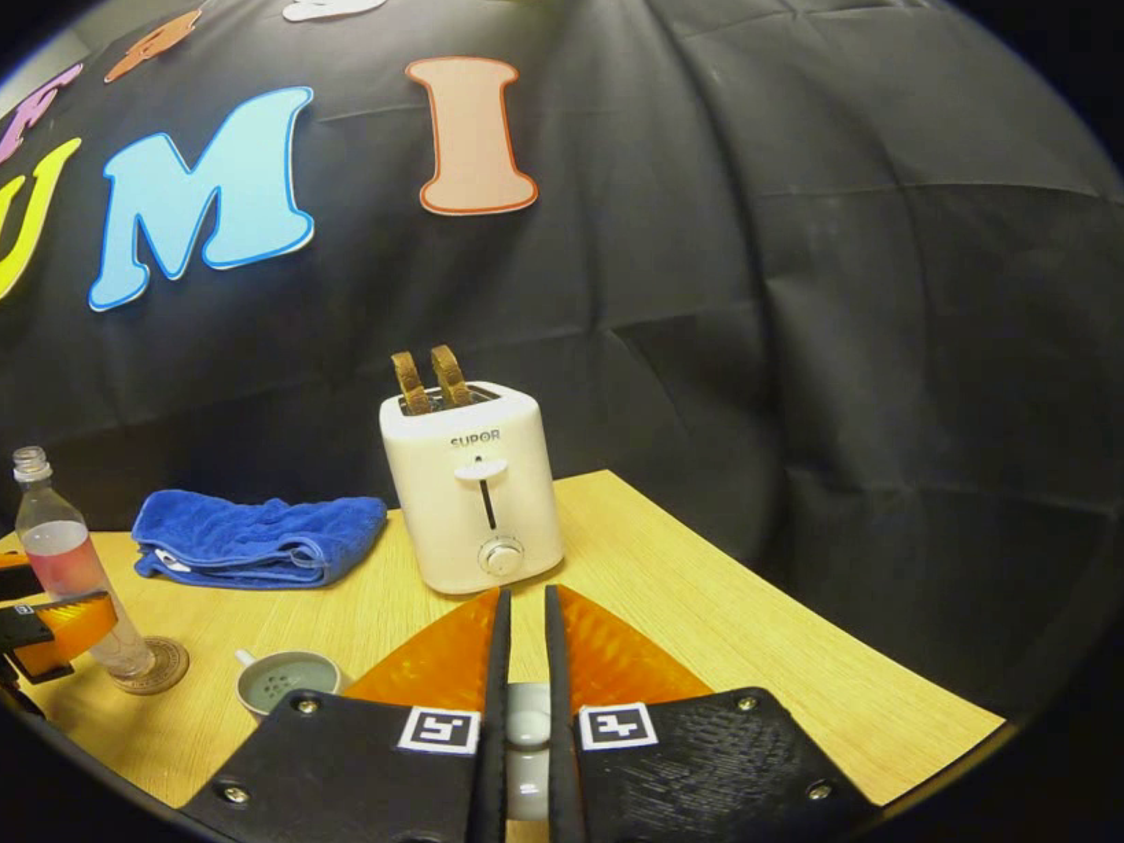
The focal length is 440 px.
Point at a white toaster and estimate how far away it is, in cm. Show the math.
Position in the image: (468, 456)
Opposite edges: (400, 501), (549, 469)
Apparent size = √((549 − 400)² + (501 − 469)²) = 152 px
Actual size ≈ 11.8 cm
Distance from the camera = focal length × actual size / apparent size = 440 × 11.8 / 152 = 34.2 cm
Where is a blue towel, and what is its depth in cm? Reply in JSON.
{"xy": [224, 545], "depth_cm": 38.5}
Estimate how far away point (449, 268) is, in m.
0.530
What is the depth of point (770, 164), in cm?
40.1
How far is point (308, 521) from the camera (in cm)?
44.2
